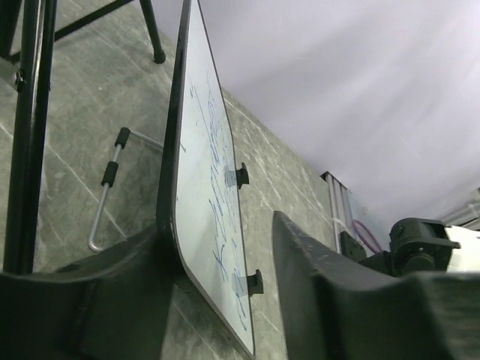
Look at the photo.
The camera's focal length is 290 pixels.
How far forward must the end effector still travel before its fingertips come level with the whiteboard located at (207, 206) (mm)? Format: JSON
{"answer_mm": 11}
